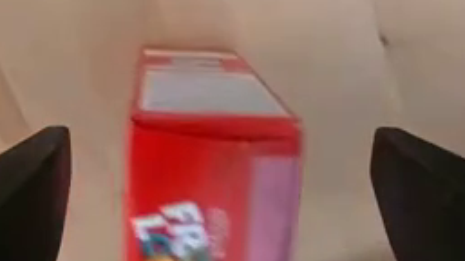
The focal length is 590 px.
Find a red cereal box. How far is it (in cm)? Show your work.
Location: (208, 212)
Opposite edges: (125, 210), (295, 216)
Apparent size = sqrt((295 - 125)^2 + (216 - 210)^2) = 170 px
Actual size ≈ 4.5 cm
Depth = focal length * actual size / apparent size = 590 * 4.5 / 170 = 15.6 cm
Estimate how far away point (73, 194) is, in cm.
27.4
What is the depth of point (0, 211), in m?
0.072
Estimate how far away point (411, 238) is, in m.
0.092
